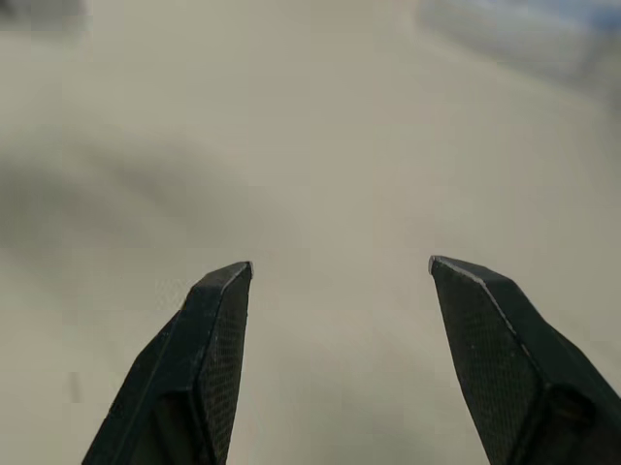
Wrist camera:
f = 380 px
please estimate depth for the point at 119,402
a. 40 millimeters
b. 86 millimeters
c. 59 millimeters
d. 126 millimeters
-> c
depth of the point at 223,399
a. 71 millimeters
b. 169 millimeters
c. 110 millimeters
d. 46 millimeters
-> a
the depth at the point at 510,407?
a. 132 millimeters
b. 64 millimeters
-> b
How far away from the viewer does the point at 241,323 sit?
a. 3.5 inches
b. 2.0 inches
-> a
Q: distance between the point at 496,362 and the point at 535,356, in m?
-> 0.010 meters
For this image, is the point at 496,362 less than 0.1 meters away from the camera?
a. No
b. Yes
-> b
